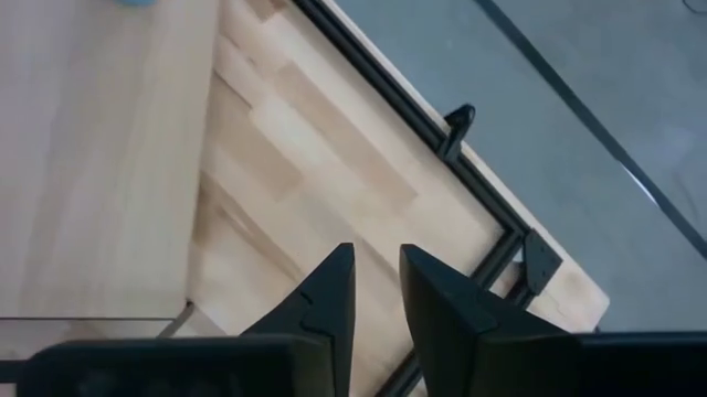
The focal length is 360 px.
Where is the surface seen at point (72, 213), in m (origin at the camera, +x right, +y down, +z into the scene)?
(-0.244, 0.014, 0.310)

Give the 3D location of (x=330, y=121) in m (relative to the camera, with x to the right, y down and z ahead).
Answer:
(-0.025, -0.090, 0.426)

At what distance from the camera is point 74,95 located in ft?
1.06

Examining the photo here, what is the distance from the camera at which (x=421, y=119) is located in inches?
17.35

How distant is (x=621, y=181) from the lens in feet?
5.37

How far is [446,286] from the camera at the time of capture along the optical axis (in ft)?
0.26

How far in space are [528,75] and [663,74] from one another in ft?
2.73

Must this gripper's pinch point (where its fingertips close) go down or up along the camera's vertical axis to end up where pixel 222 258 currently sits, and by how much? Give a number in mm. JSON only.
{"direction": "down", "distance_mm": 46}

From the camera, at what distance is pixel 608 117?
1669 mm

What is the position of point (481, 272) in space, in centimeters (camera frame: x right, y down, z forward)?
(15.7, 9.2, 43.8)

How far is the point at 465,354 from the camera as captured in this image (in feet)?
0.21

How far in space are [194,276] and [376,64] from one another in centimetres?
31.5

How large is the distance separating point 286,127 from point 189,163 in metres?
0.12

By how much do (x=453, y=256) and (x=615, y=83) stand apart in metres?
1.82

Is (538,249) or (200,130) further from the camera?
(538,249)

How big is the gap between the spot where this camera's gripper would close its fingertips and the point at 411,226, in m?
0.33

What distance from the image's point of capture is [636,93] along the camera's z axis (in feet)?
5.70

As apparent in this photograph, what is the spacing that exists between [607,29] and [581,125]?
553 millimetres

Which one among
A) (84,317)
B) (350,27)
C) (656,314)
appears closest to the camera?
(84,317)

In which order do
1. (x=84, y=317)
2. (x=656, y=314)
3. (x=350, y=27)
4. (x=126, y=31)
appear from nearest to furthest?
(x=84, y=317)
(x=126, y=31)
(x=350, y=27)
(x=656, y=314)

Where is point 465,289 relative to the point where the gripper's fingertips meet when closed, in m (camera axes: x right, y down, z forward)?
(0.013, 0.001, -0.033)

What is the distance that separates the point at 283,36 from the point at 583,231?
1.59 meters

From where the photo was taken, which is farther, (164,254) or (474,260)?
(474,260)

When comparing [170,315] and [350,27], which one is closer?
[170,315]

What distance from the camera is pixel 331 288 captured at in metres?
0.07

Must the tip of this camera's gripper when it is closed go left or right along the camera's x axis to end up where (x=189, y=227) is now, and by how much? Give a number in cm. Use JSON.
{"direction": "left", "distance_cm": 16.2}

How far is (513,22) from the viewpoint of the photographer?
5.226 ft
